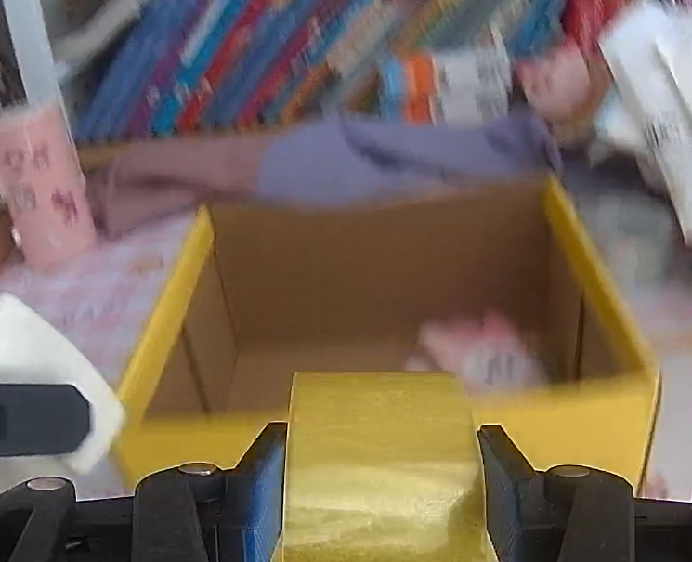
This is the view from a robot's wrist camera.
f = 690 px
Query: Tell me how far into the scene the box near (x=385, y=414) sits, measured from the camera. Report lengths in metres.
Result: 0.134
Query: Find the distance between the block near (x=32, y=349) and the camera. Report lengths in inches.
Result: 6.7
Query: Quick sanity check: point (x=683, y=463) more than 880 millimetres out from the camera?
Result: no
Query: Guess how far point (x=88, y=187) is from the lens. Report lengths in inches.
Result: 30.4
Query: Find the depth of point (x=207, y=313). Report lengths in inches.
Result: 17.5
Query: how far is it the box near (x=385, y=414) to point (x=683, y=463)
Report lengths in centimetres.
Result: 31.2
